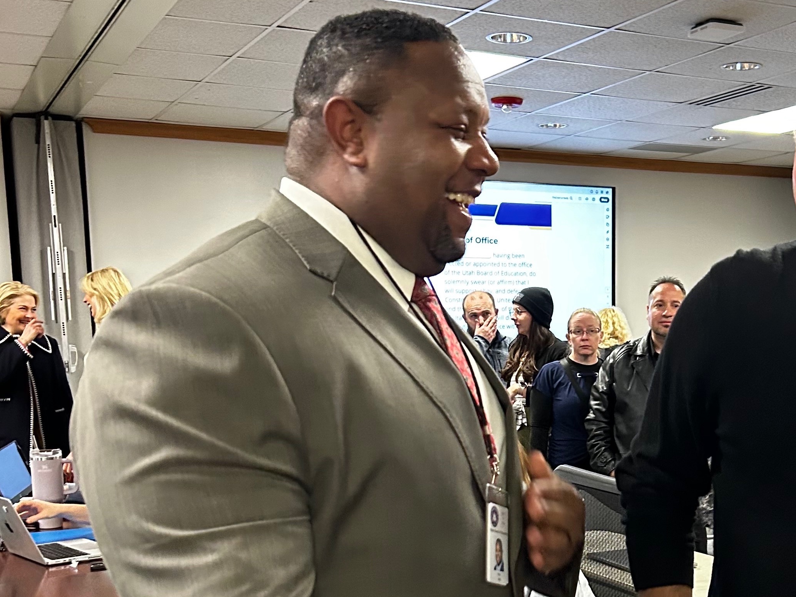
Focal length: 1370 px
> Report the depth value at the white tumbler mug at (49,482). Measure in m.
~4.11 m
> Report the depth value at the spot at (308,190). Measure in m.
~2.38 m
> Report the depth value at the spot at (183,546). Measure in m.
~2.15 m
> Report the depth value at the spot at (687,480). Measure in m.
~2.60 m
> Report the depth value at the spot at (717,381). Measure in m.
~2.55 m
> Roughly how far is the white tumbler mug at (49,482) from the spot at (308,190) in the actual scene? Measure in m.
~2.18 m
